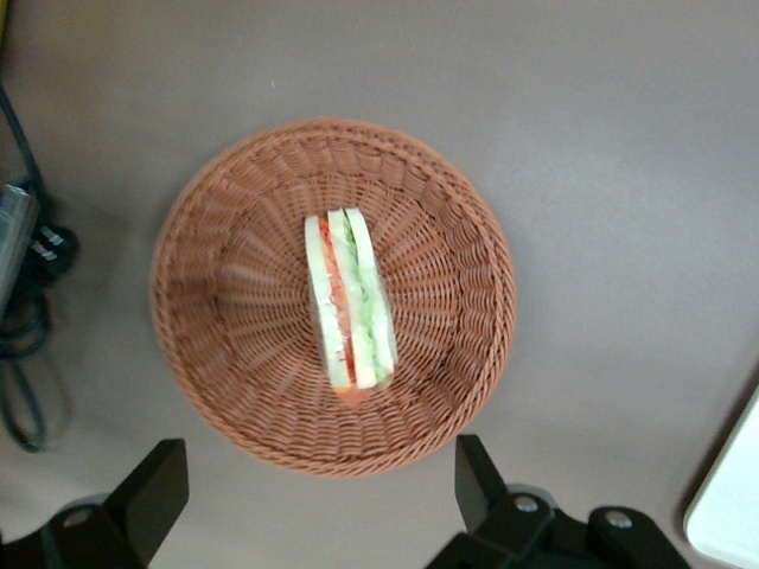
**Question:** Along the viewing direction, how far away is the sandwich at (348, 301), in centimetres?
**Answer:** 32.4 centimetres

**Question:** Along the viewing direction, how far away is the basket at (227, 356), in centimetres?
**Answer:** 41.9 centimetres

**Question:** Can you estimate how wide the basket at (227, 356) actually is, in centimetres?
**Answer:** 28.9 centimetres

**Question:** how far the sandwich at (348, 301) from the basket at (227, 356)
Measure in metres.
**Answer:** 0.160 metres

